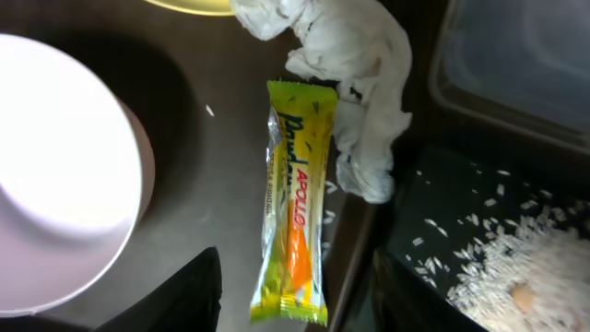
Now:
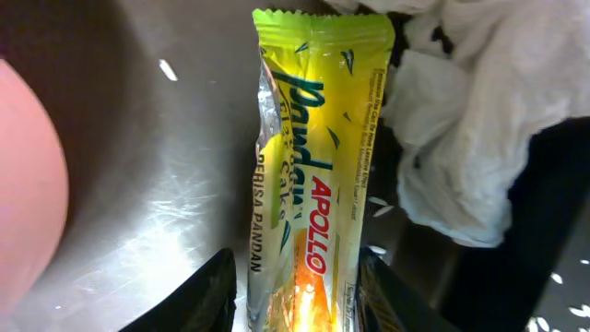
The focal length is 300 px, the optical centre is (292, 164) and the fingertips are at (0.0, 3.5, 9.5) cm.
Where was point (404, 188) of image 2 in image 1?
[339, 173]
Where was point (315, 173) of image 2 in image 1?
[298, 167]
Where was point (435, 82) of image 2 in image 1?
[351, 116]
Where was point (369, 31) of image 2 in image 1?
[326, 93]
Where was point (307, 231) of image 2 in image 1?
[294, 200]
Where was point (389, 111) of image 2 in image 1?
[334, 131]
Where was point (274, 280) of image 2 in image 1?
[277, 222]
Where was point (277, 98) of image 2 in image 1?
[279, 125]
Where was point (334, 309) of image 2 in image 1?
[309, 245]
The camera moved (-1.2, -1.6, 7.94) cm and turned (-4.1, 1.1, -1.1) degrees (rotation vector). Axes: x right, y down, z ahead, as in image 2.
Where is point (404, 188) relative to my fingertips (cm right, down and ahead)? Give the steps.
Same point in image 1: (339, 173)
Lens distortion: small
With the camera's turn undone = (339, 173) rotated by (4.1, -1.1, 1.1) degrees = (333, 152)
Disparity in x = 333 - 404 = -71 px
Pixels from centre = 333 - 292 = 41 px
Depth = (focal length * move right - pixels from centre * move ahead) / disparity = (300 * (-1.2) - 41 * 7.94) / (-71) = (-360 - 325.54) / (-71) = -685.54 / (-71) = 9.7 cm
Right of the camera = (x - centre x) * depth / focal length = (404 - 292) * 9.7 / 300 = 3.6 cm
Down from the camera = (y - centre y) * depth / focal length = (188 - 164) * 9.7 / 300 = 0.8 cm
From the fingertips = (right, down, depth) - fingertips = (3.6, 0.8, 9.7) - (0.0, 3.5, 9.5) = (3.6, -2.7, 0.2) cm
Between the fingers? no
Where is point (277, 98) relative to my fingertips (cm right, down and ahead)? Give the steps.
Same point in image 1: (279, 125)
Lens distortion: small
With the camera's turn undone = (279, 125) rotated by (4.1, -1.1, 1.1) degrees = (274, 103)
Disparity in y = 103 - 98 = 5 px, too small to triangulate
Depth: about 8.3 cm
Right of the camera = (x - centre x) * depth / focal length = (277 - 292) * 8.3 / 300 = -0.4 cm
Down from the camera = (y - centre y) * depth / focal length = (98 - 164) * 8.3 / 300 = -1.8 cm
From the fingertips = (right, down, depth) - fingertips = (-0.4, -1.8, 8.3) - (0.0, 3.5, 9.5) = (-0.4, -5.3, -1.2) cm
Between the fingers? no
